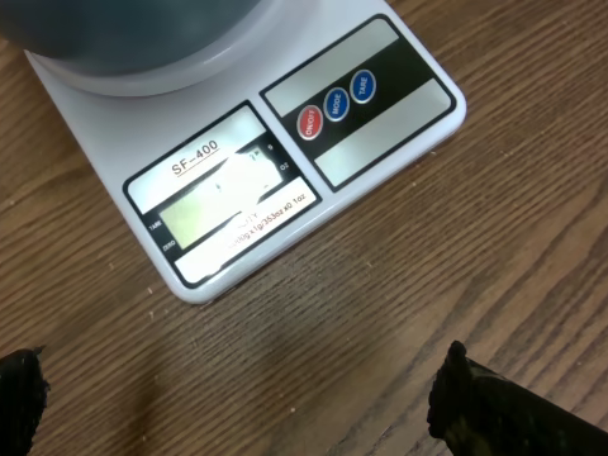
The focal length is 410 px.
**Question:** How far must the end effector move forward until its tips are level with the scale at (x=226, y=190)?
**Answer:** 9.5 cm

